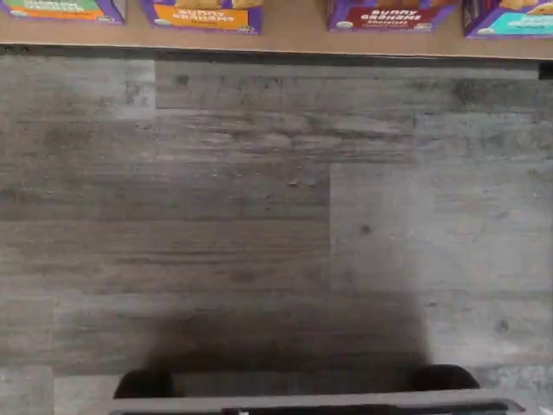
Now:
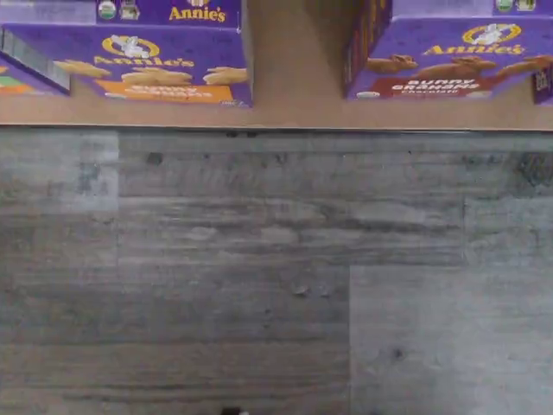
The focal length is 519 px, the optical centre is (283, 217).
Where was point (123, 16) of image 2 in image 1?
out of view
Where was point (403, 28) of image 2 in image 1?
out of view
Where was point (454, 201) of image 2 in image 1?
[407, 116]
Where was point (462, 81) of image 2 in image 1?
[409, 12]
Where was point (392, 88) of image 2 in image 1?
[361, 18]
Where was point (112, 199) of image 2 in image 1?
[150, 110]
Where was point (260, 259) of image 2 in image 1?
[263, 158]
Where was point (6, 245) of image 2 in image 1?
[69, 145]
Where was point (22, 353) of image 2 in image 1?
[82, 226]
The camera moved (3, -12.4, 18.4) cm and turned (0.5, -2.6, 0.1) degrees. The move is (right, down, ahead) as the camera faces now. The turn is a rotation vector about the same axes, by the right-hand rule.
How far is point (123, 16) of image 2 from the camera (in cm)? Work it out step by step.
Match in image 1: out of view, so can't triangulate
Depth by eye ≈ 29.4 cm
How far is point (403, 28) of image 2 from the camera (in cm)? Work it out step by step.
Match in image 1: out of view, so can't triangulate
Depth by eye ≈ 31.2 cm
